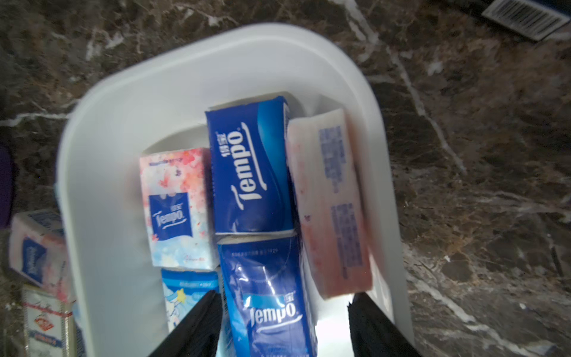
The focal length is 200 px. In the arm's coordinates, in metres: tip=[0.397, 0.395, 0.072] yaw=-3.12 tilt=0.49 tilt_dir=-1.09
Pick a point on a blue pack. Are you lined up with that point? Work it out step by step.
Blue pack: at (246, 129)
Spot straight below the gripper: (291, 277)
Error right in the image ≈ -0.025 m
Error up in the image ≈ 0.079 m
Image right, in the arm's axes = (cos(yaw), sin(yaw)) = (cos(-3.12), sin(-3.12)) = (-1.000, -0.022)
Image up, in the arm's axes = (-sin(yaw), cos(yaw)) = (0.022, -1.000)
Move = error right · image right + error up · image up = -0.025 · (-1.000, -0.022) + 0.079 · (0.022, -1.000) = (0.027, -0.078) m
Target = tip + move = (0.397, 0.395) + (0.027, -0.078) = (0.424, 0.317) m
Length of the move = √(0.027² + (-0.078)²) = 0.083 m
Lined up (within 0.02 m)? 0.083 ≥ 0.02, so no
